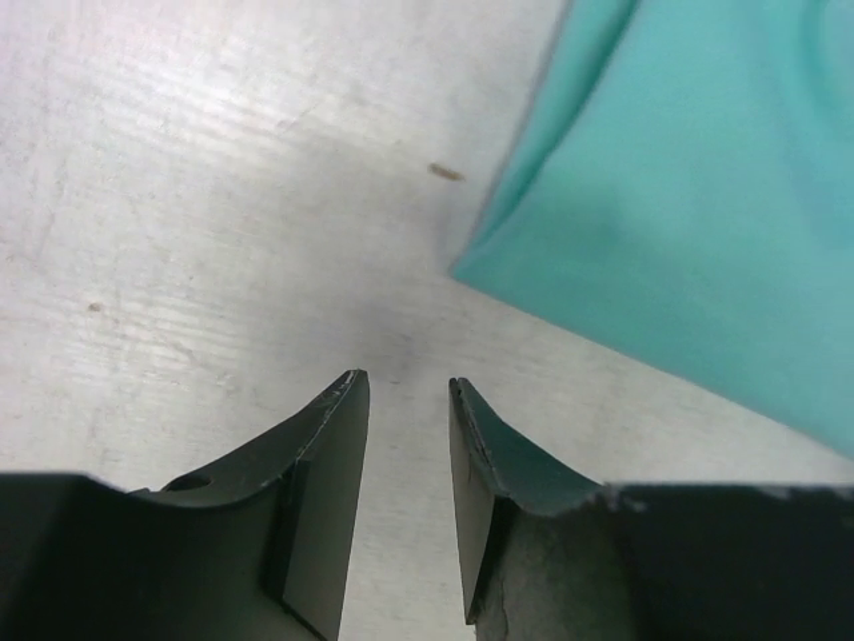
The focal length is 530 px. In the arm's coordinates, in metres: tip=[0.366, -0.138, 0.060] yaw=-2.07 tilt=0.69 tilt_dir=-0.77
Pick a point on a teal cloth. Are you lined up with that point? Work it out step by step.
Teal cloth: at (669, 217)
Where the gripper would land if lowered straight down: (386, 346)
Offset right in the image ≈ 0.109 m
Offset up in the image ≈ 0.047 m
Image right, in the arm's axes = (cos(yaw), sin(yaw)) = (cos(-2.07), sin(-2.07)) = (-0.479, -0.878)
Image up, in the arm's axes = (-sin(yaw), cos(yaw)) = (0.878, -0.479)
Move = offset right × image right + offset up × image up = 0.109 × (-0.479, -0.878) + 0.047 × (0.878, -0.479) = (-0.011, -0.118) m
Goal = tip + move = (0.366, -0.138) + (-0.011, -0.118) = (0.355, -0.256) m
Length of the move = √((-0.011)² + (-0.118)²) = 0.119 m
Lined up (within 0.02 m)? 0.119 ≥ 0.02, so no
